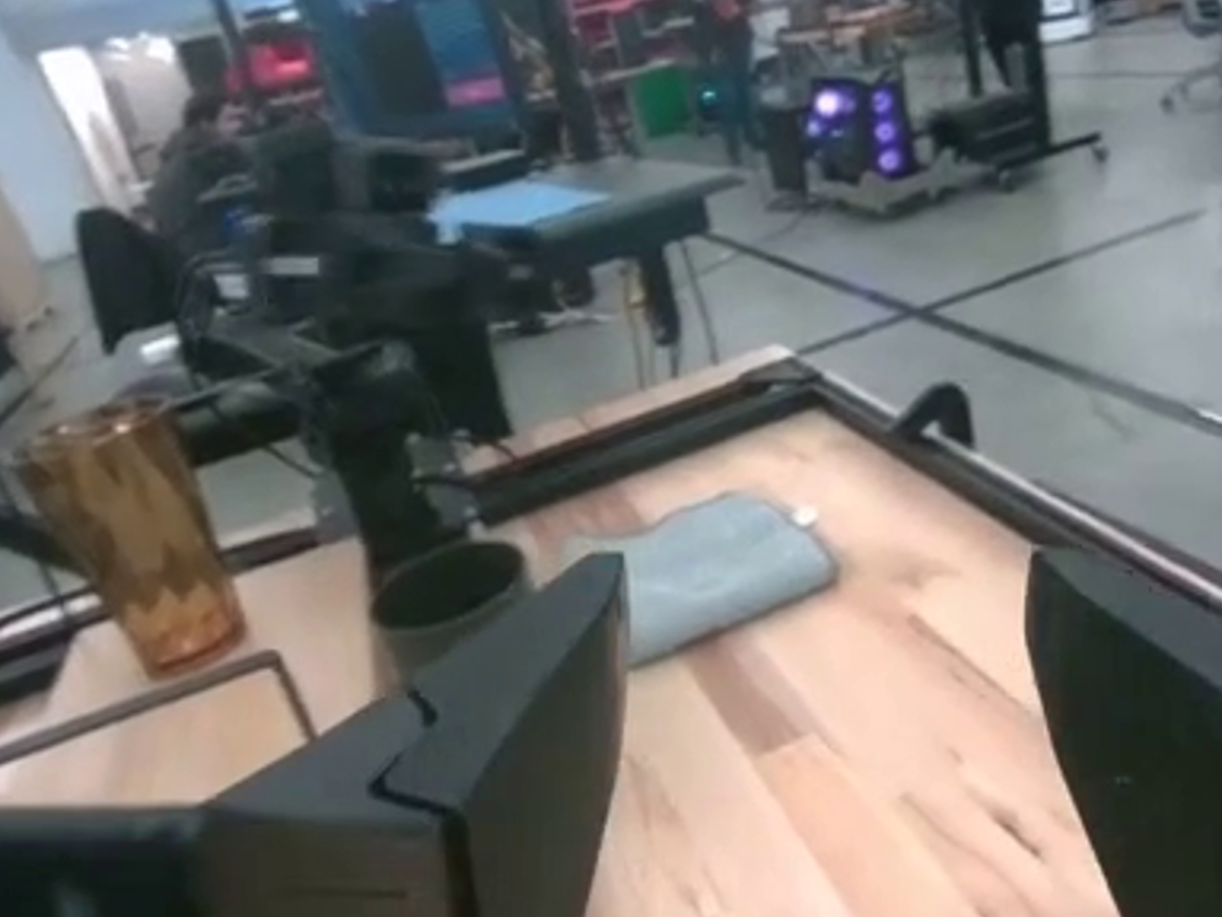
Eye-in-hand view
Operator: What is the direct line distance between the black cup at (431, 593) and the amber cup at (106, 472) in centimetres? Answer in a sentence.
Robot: A string stretched from the black cup at (431, 593) to the amber cup at (106, 472) would measure 22.7 cm.
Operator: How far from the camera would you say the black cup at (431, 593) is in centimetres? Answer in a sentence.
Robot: The estimated depth of the black cup at (431, 593) from the camera is 50.8 cm.
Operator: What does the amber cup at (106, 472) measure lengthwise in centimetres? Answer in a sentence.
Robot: The true length of the amber cup at (106, 472), not its pixel size, is 16.5 cm.
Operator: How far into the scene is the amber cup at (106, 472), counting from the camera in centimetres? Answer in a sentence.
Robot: The amber cup at (106, 472) has a depth from the camera of 58.3 cm.
